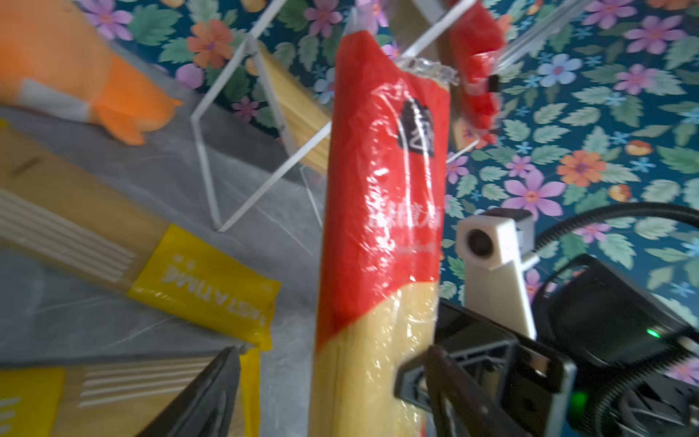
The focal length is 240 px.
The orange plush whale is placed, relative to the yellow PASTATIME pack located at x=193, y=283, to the left in this shot.
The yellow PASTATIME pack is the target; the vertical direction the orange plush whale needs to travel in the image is down.
